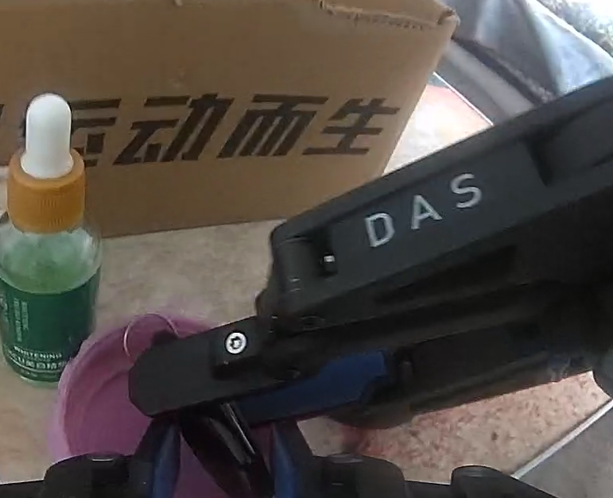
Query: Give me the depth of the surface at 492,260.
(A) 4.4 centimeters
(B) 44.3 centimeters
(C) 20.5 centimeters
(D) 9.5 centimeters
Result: D
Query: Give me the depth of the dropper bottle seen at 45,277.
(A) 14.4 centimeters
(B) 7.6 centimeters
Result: A
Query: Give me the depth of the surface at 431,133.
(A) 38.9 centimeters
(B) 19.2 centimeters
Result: A
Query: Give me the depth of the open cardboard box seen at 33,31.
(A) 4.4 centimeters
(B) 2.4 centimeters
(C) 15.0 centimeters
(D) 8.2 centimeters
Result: C
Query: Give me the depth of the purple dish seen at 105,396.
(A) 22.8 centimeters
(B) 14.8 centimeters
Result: B
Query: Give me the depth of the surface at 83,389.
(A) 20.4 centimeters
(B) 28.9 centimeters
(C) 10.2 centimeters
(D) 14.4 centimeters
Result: D
